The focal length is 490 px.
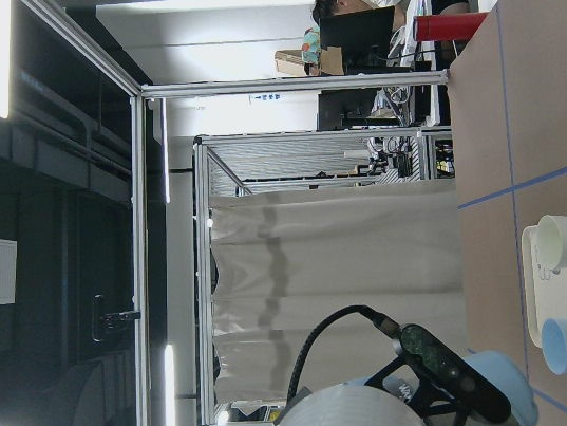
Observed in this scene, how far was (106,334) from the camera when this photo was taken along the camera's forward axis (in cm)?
136.0

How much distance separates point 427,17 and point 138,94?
0.83m

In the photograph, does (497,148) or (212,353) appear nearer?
(497,148)

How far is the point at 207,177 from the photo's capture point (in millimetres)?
2090

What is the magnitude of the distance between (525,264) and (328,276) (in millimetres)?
1102

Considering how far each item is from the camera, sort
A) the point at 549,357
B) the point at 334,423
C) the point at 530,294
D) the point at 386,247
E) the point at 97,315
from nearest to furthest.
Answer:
1. the point at 334,423
2. the point at 549,357
3. the point at 530,294
4. the point at 97,315
5. the point at 386,247

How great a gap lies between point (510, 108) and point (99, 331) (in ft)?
3.81

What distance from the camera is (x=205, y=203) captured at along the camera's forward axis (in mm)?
2064

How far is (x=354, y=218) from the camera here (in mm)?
1973

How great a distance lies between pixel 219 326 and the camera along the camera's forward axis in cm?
196.0

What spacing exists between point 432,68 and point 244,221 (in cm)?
101.7

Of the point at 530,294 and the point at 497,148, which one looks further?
the point at 497,148

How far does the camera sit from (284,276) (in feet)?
6.57

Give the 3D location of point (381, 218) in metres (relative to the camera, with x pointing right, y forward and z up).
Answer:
(0.398, 1.963, -0.021)

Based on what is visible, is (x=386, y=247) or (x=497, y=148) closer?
(x=497, y=148)

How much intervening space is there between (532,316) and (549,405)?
6.28 inches

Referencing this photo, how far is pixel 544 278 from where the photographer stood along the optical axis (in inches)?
33.88

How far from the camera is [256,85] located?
1442 millimetres

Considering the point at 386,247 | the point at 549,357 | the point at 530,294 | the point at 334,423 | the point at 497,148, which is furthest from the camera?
the point at 386,247

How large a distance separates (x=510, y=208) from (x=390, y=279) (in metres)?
0.99

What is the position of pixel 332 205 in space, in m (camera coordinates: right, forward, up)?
(0.199, 1.987, 0.030)

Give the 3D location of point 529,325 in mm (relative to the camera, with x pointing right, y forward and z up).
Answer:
(472, 915, -215)

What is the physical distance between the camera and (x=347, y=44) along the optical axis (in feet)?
7.24
